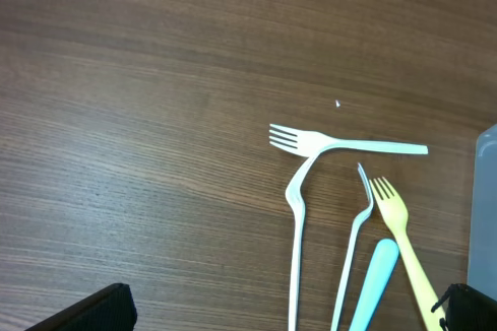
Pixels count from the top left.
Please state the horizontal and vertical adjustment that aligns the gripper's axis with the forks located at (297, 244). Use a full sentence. It's 0.4 cm right and 10.7 cm down in the gripper's frame.
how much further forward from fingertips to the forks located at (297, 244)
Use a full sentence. Along where the gripper points, the separation between its tips and the forks located at (297, 244) is 17.2 cm.
